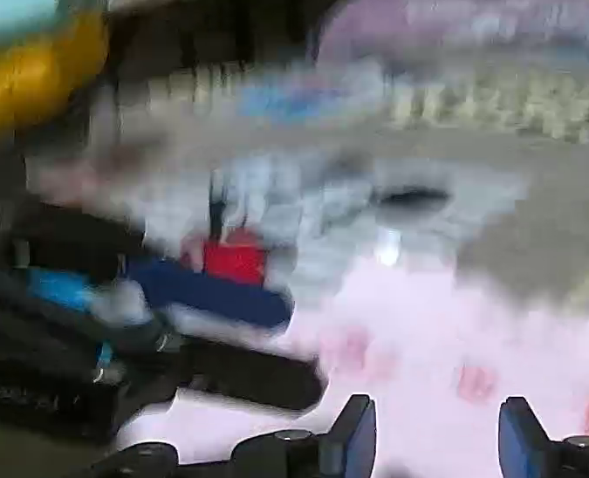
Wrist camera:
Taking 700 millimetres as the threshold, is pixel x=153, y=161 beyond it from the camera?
No
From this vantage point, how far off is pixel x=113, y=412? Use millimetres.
It's 154 millimetres away.
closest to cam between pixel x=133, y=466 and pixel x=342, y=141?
Pixel x=133, y=466.
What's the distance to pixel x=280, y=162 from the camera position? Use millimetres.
Approximately 468 millimetres.
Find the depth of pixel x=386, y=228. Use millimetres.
About 343 millimetres from the camera.
